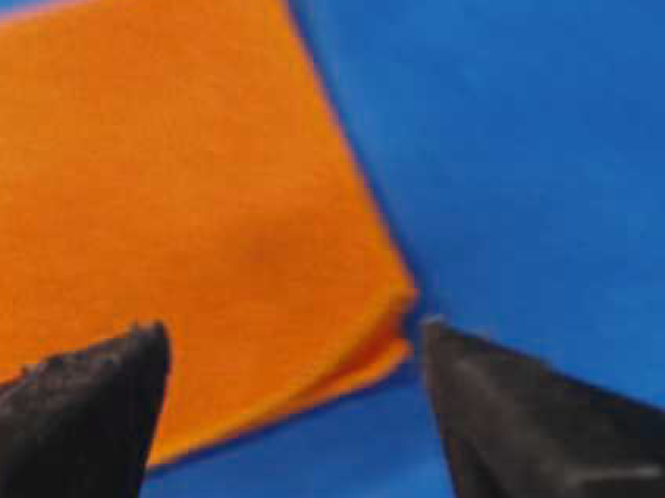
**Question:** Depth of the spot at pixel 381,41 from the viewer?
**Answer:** 32.7 cm, roughly.

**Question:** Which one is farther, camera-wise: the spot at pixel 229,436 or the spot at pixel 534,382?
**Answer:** It's the spot at pixel 229,436.

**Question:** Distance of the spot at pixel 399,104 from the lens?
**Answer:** Approximately 31.7 cm.

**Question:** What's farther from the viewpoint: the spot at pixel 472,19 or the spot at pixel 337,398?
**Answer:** It would be the spot at pixel 472,19.

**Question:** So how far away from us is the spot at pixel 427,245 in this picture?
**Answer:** The spot at pixel 427,245 sits about 29.7 cm away.

